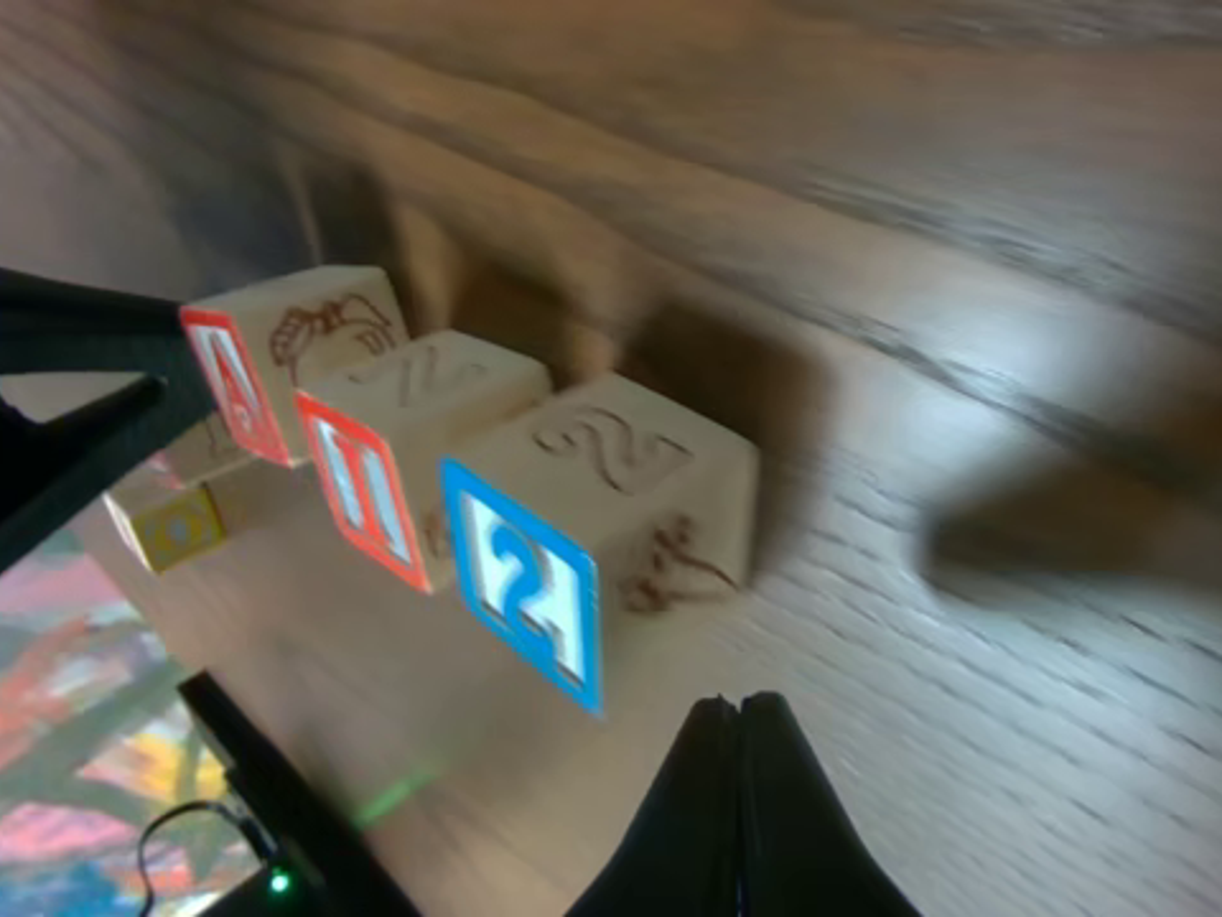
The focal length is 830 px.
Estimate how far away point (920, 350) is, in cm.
8.7
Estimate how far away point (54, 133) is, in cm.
25.7
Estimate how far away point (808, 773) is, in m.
0.07
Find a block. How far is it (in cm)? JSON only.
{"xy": [398, 408], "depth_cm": 12.1}
